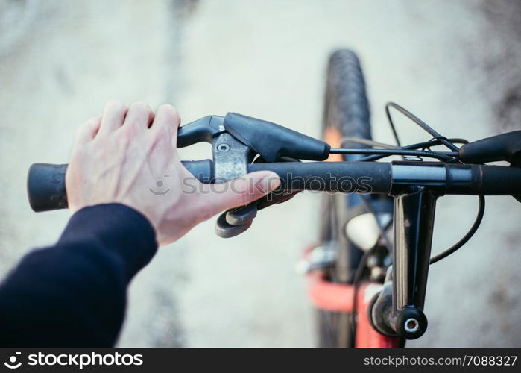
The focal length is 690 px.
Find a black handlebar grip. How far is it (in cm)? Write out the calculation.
Location: (55, 189)
Endpoints: (27, 189), (212, 168)
Size in pixels = √((212 - 27)² + (189 - 168)²) = 186 px
Real size ≈ 13.0 cm
Depth = focal length · real size / size in pixels = 690 · 13.0 / 186 = 48.2 cm
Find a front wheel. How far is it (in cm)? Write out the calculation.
Location: (338, 206)
Endpoints: (335, 345), (346, 51)
Size in pixels = √((346 - 335)² + (345 - 51)²) = 294 px
Real size ≈ 36.6 cm
Depth = focal length · real size / size in pixels = 690 · 36.6 / 294 = 85.9 cm
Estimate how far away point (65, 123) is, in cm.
117.9
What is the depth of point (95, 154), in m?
0.495
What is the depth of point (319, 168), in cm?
49.6
